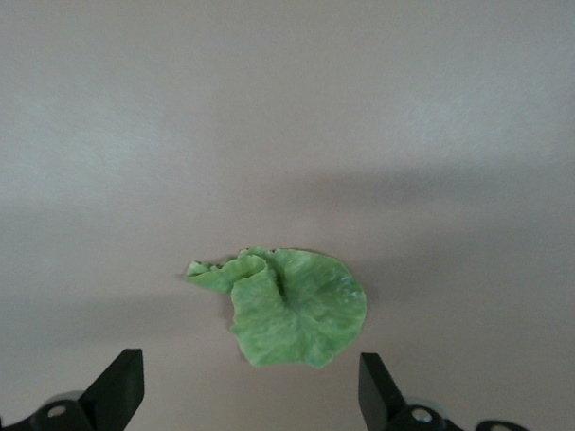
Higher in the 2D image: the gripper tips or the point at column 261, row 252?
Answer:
the point at column 261, row 252
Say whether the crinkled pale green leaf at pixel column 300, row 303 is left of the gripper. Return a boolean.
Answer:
false
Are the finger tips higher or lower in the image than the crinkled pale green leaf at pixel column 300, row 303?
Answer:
lower
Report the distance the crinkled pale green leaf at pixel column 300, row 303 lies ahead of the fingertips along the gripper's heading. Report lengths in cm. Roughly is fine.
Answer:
15 cm
